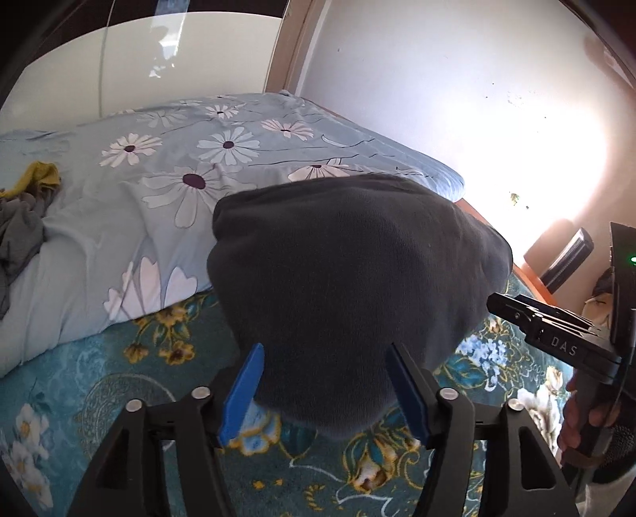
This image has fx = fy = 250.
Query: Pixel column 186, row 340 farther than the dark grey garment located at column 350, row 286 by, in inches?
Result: Something like 3.3 in.
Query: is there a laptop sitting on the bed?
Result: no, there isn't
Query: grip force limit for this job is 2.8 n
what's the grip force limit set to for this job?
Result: the grip force limit is 2.8 n.
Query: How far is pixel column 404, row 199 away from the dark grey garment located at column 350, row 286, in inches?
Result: Just about 5.4 in.
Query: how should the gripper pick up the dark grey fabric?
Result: pinch a fold gently and lift slowly
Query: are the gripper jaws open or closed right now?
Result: they're open
